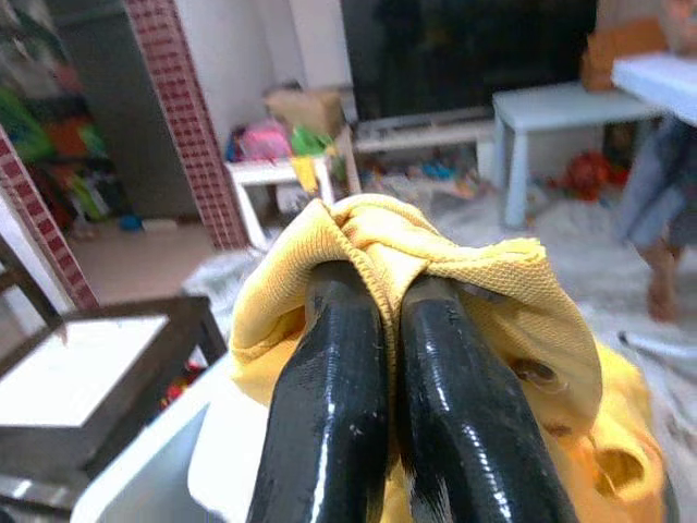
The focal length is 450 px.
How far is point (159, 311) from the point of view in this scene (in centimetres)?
94.4

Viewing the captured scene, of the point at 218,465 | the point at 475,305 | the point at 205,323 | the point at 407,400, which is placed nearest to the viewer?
the point at 407,400

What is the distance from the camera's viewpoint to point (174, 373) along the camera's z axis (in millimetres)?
824

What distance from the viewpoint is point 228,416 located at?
0.395m

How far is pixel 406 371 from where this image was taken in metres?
0.065

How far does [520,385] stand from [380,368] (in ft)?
0.066

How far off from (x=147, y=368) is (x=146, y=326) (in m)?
0.141

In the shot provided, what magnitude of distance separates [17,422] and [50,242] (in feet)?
1.706

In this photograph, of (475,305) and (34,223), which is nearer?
(475,305)

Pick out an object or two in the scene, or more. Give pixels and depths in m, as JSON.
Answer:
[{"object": "yellow garment", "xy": [457, 274], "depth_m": 0.081}]

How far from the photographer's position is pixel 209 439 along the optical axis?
38.9cm

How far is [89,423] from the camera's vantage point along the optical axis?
0.703 metres

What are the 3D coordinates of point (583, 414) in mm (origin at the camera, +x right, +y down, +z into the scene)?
(57, 37, 108)

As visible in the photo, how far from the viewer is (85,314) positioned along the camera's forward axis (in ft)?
3.256

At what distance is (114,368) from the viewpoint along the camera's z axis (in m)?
0.812

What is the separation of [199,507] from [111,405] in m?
0.427

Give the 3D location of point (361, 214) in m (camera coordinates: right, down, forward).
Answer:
(0.002, -0.011, 0.097)

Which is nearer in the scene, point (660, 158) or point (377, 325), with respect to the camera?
point (377, 325)
